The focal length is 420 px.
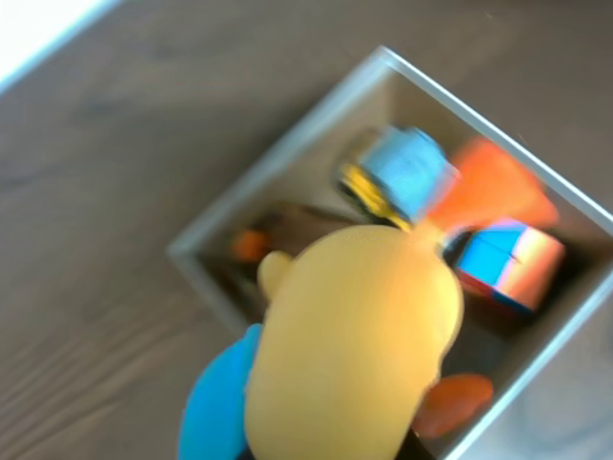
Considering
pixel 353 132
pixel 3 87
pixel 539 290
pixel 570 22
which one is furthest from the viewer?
pixel 3 87

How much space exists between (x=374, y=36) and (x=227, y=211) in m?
0.244

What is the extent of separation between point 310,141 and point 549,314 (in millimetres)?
187

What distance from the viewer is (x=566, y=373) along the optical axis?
0.281m

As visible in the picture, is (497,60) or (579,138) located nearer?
(579,138)

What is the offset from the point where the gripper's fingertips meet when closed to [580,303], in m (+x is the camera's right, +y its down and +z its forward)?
(0.140, 0.005, 0.115)

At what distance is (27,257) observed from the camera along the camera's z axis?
38.5 cm

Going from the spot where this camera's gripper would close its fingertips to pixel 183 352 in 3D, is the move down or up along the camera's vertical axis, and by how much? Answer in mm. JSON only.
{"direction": "down", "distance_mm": 63}

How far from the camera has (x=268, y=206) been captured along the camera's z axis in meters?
0.284

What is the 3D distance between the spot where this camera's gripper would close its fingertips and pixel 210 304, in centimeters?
26.2

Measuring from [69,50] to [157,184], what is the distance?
19.6cm

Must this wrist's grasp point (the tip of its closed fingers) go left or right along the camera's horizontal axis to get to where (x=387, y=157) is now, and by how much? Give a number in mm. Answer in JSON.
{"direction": "right", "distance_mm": 48}

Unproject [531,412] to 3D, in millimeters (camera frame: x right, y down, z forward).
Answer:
(158, 127, 279)

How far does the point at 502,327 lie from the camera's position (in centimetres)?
29.2

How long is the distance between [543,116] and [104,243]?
1.295 feet

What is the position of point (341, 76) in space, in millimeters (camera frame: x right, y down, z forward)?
(33, -142, 382)

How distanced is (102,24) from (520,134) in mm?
432

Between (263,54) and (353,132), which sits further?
(263,54)

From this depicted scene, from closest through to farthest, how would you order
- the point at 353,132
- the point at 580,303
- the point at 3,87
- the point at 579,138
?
the point at 580,303, the point at 353,132, the point at 579,138, the point at 3,87

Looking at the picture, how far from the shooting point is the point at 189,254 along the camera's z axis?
0.850ft

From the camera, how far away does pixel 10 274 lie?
383 mm

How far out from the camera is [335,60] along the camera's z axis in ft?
1.273

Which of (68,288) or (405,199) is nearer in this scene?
(405,199)

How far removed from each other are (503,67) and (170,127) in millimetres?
309

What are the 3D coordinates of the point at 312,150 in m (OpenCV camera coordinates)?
(0.004, -0.053, 0.276)

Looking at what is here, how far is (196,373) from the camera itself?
0.329 metres

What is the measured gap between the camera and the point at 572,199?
216 millimetres
